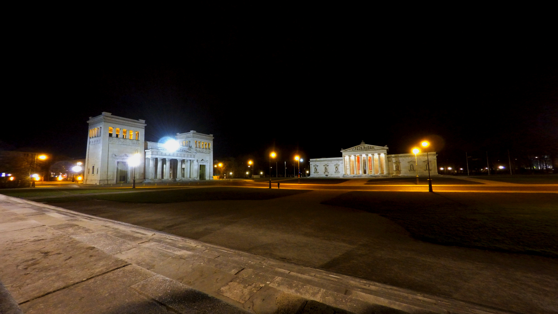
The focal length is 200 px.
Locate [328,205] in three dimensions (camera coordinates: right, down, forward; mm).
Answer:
(3127, 3036, 12898)

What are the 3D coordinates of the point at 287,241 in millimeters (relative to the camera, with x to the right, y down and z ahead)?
(271, 2655, 6449)

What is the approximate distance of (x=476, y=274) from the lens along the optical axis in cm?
413

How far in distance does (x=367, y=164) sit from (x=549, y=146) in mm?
49850

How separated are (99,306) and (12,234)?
709 centimetres

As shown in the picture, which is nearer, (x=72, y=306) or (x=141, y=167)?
(x=72, y=306)

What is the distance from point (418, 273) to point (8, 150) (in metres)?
85.9

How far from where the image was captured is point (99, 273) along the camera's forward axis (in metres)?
3.86

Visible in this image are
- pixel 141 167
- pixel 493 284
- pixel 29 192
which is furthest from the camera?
pixel 141 167

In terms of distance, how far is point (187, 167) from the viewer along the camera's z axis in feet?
222

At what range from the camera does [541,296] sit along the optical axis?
3.33 m

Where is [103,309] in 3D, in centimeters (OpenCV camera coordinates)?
(-238, 207, 277)

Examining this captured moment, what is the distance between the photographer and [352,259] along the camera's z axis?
197 inches

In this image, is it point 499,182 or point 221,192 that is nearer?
point 221,192

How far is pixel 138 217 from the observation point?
1019cm

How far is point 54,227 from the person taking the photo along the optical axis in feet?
24.2

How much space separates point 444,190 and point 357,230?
19676mm

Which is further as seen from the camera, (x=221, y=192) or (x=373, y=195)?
(x=221, y=192)

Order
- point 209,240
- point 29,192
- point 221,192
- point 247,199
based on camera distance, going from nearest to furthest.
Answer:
point 209,240 < point 247,199 < point 221,192 < point 29,192

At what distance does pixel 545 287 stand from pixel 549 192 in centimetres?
2140

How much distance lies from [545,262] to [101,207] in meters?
19.4

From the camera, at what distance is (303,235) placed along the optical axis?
275 inches

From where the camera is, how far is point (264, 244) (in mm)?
6211
